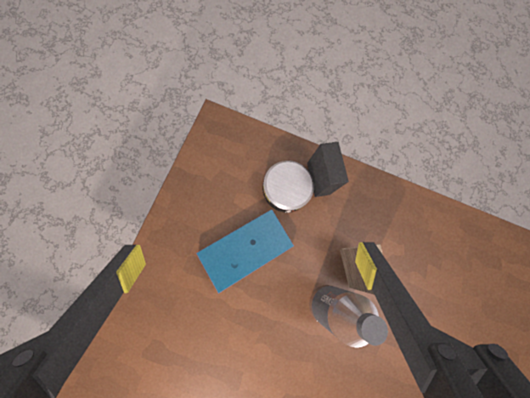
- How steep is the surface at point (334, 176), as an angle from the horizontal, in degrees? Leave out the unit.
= 1
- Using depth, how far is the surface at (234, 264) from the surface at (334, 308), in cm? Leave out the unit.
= 16
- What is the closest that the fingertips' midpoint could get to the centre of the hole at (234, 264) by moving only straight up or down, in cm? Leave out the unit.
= 2
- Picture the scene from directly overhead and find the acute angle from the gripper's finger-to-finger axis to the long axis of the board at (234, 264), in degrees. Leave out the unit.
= 31
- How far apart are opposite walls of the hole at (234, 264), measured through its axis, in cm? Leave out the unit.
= 1
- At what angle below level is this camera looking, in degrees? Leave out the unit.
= 76
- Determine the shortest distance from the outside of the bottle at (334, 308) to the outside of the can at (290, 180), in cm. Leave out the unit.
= 13
